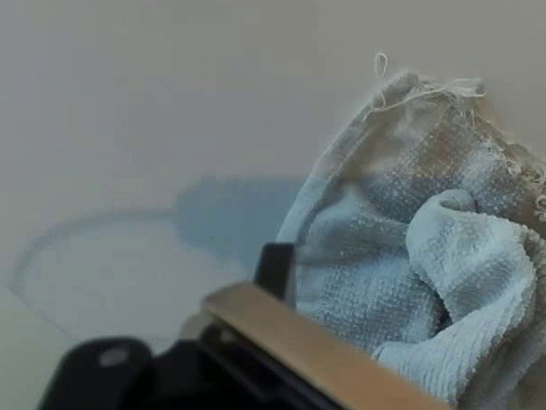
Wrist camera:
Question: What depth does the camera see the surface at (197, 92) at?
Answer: ~43.0 cm

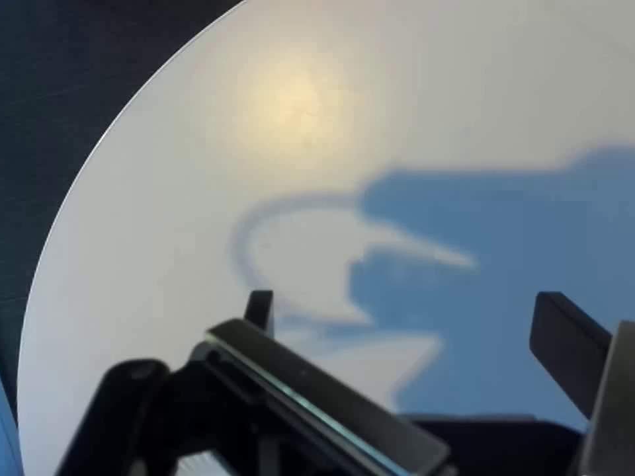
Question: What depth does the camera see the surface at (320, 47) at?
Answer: ~36.8 cm

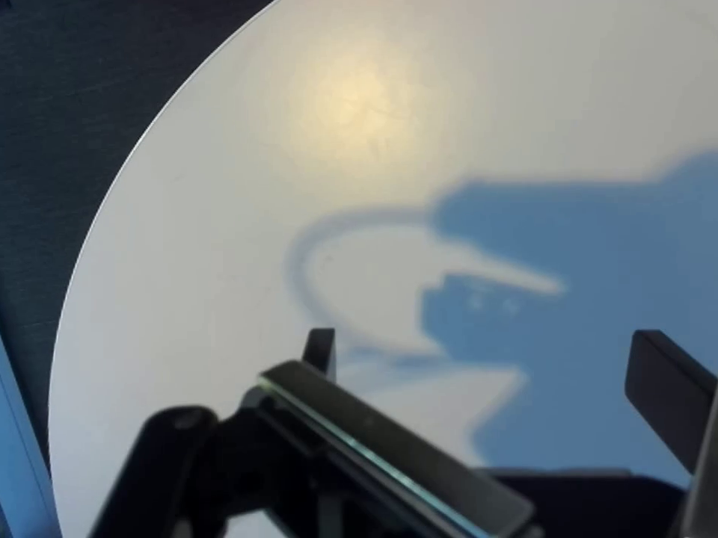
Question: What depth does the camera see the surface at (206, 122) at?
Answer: ~40.4 cm

